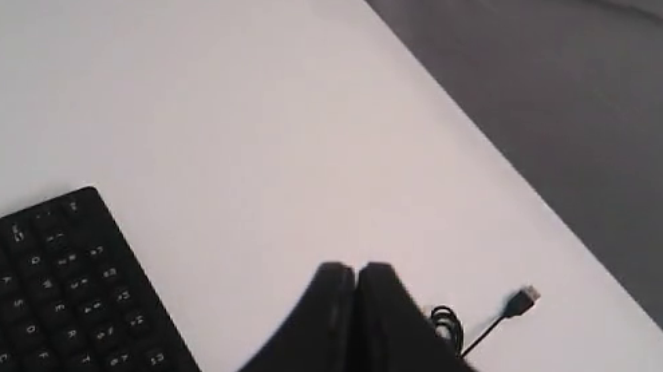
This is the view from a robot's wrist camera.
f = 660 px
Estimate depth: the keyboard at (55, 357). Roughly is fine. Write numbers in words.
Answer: Forty centimetres
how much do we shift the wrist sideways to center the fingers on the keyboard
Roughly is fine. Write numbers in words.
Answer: Seventeen centimetres to the left
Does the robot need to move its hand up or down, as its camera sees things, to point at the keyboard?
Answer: Down
